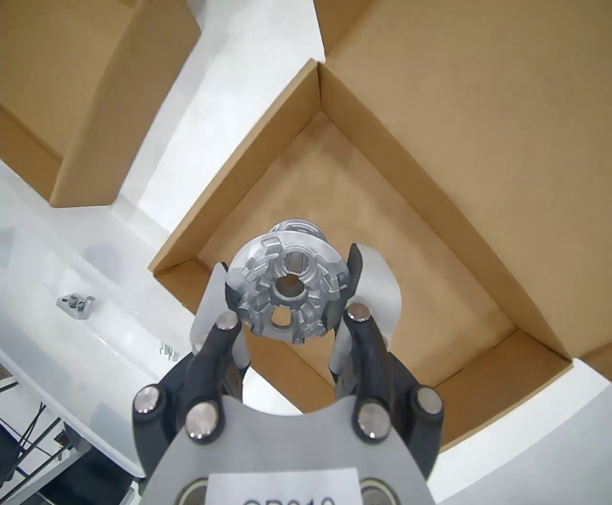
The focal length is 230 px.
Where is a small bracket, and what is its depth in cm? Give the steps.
Pixel: (75, 305)
Endpoints: (56, 302), (91, 309)
Apparent span = sqrt((91 - 56)^2 + (309 - 302)^2) = 36 px
True span ≈ 4.4 cm
Distance from the camera = focal length * true span / apparent span = 230 * 4.4 / 36 = 28.1 cm
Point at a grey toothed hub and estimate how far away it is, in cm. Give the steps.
Pixel: (289, 267)
Endpoints: (254, 238), (326, 333)
Apparent span = sqrt((326 - 254)^2 + (333 - 238)^2) = 119 px
True span ≈ 5.8 cm
Distance from the camera = focal length * true span / apparent span = 230 * 5.8 / 119 = 11.2 cm
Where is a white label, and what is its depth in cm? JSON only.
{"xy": [319, 486], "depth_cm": 4.6}
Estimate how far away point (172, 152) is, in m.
0.25
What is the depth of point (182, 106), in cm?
24.0
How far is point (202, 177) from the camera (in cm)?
25.6
